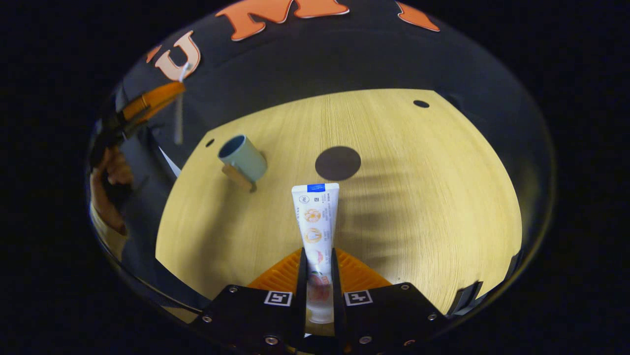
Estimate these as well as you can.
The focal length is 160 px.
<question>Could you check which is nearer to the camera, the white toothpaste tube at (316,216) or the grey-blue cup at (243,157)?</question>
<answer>the white toothpaste tube</answer>
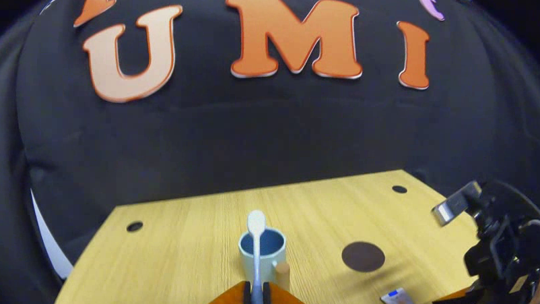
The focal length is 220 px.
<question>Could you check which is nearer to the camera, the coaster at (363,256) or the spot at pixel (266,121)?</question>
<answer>the coaster at (363,256)</answer>
